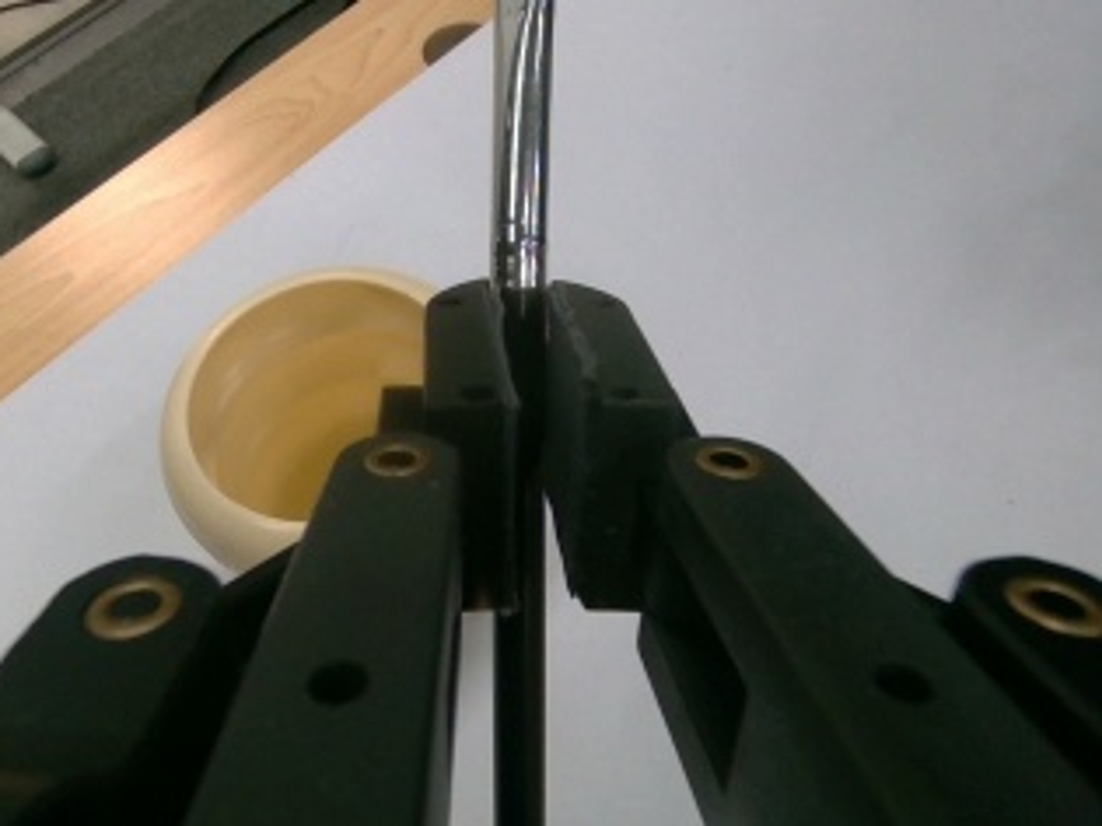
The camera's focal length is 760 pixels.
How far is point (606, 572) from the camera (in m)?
0.091
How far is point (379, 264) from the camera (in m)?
0.359
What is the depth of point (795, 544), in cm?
6.8
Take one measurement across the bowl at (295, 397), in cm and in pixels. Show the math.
True size ≈ 9.3 cm
Edge pixels: (182, 523), (380, 269)
Apparent size = sqrt((380 - 182)^2 + (523 - 269)^2) = 322 px
